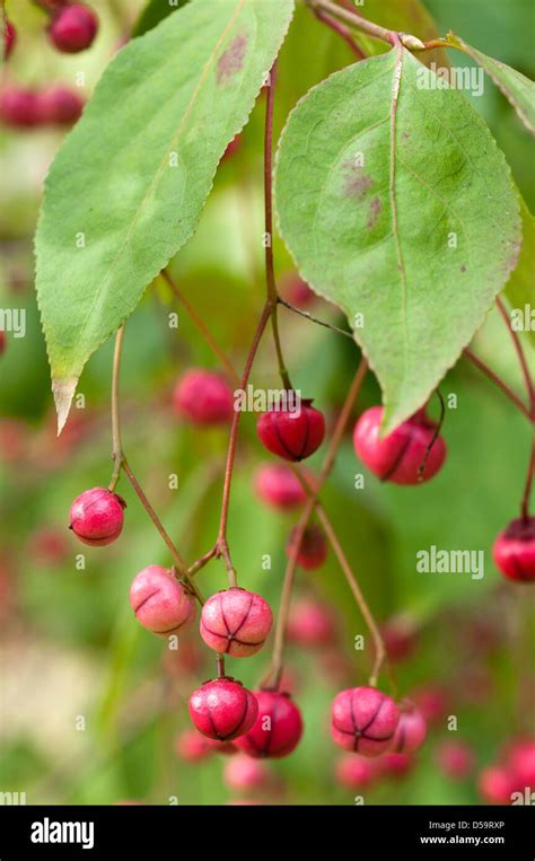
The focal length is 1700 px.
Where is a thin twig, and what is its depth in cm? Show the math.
Position in the image: (201, 326)
Opposite edges: (163, 269), (238, 384)
Apparent size = sqrt((238 - 163)**2 + (384 - 269)**2) = 137 px
Real size ~ 2.4 cm
Depth = focal length * real size / apparent size = 1700 * 2.4 / 137 = 29.8 cm
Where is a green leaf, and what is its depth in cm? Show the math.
Position in the image: (397, 218)
Opposite edges: (367, 62), (431, 391)
Apparent size = sqrt((431 - 367)**2 + (391 - 62)**2) = 335 px
Real size ~ 4.7 cm
Depth = focal length * real size / apparent size = 1700 * 4.7 / 335 = 23.9 cm
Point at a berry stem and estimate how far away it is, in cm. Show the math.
Position in the image: (269, 229)
Opposite edges: (275, 60), (287, 389)
Apparent size = sqrt((287 - 275)**2 + (389 - 60)**2) = 329 px
Real size ~ 5.0 cm
Depth = focal length * real size / apparent size = 1700 * 5.0 / 329 = 25.8 cm
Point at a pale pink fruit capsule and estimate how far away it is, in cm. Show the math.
Position in the image: (400, 448)
Opposite edges: (353, 435), (444, 460)
Apparent size = sqrt((444 - 353)**2 + (460 - 435)**2) = 94 px
Real size ~ 1.6 cm
Depth = focal length * real size / apparent size = 1700 * 1.6 / 94 = 28.9 cm
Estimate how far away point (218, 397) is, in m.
0.37
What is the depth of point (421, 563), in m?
0.38
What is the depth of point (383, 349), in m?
0.23
